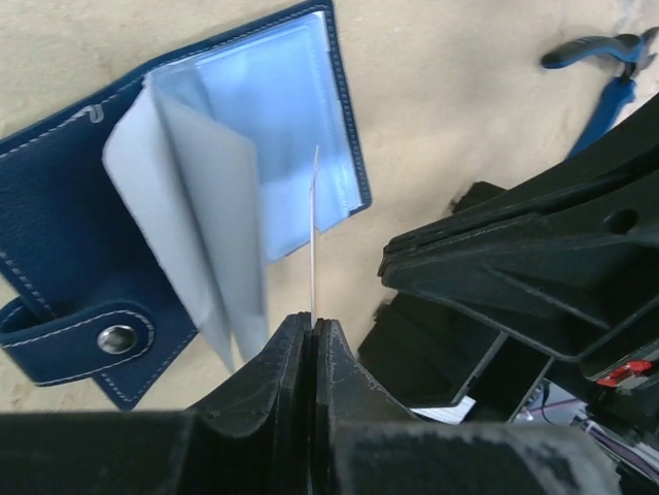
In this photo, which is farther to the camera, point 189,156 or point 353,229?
point 353,229

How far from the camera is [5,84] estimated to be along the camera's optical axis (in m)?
0.14

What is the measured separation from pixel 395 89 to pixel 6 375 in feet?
0.70

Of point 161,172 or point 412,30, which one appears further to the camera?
point 412,30

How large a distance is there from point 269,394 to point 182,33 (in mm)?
135

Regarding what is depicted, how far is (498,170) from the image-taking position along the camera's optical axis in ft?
1.05

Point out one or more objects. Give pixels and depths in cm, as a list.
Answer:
- card holder (29, 217): 13.4 cm

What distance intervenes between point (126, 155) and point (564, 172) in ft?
0.46

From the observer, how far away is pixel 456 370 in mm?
249

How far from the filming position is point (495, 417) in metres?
0.33

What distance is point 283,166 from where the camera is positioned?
196 millimetres

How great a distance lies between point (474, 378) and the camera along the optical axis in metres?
0.25

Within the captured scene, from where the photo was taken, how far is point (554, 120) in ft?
1.12

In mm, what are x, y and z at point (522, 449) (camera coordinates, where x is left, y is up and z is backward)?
(-14, -14, -31)

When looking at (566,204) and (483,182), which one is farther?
(483,182)

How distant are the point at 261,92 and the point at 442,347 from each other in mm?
176

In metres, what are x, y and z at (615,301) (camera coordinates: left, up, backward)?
(-0.098, -0.019, -0.149)

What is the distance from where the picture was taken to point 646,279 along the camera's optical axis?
0.14m
